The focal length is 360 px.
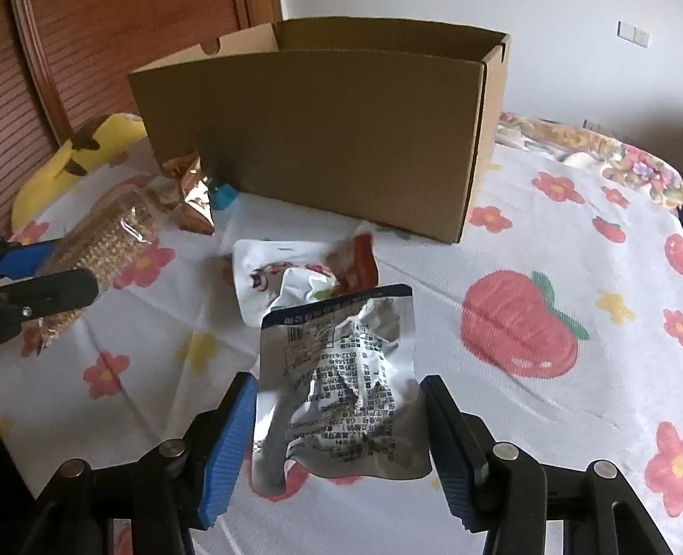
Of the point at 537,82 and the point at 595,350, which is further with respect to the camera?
the point at 537,82

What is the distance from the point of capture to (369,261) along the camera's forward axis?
19.8 cm

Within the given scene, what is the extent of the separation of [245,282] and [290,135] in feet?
0.341

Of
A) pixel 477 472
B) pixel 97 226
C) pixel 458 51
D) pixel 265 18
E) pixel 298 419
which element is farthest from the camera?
pixel 265 18

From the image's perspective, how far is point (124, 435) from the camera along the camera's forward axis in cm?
14.7

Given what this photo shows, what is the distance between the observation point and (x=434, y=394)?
10.2cm

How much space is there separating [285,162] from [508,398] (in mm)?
210

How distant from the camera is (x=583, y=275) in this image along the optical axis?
20.7 centimetres

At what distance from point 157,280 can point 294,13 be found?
2.187 metres

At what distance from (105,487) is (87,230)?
0.439ft

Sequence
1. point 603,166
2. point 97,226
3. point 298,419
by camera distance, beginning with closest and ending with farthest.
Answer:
point 298,419 < point 97,226 < point 603,166

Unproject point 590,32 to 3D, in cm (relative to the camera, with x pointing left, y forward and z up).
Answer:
(-119.6, 108.6, 119.2)

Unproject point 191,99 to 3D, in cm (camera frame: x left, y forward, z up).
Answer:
(11.7, 23.8, 14.1)

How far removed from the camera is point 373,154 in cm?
21.0

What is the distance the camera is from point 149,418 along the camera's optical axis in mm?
155

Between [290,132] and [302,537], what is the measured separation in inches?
9.12

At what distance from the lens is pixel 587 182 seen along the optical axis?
29.2 centimetres

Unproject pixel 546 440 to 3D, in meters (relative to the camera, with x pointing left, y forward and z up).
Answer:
(-0.098, 0.136, -0.077)

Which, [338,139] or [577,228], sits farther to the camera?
[577,228]

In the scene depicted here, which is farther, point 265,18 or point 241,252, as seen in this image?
point 265,18

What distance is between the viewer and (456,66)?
0.486 feet

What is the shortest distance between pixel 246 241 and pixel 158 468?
17.2cm

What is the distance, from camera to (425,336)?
0.605 feet
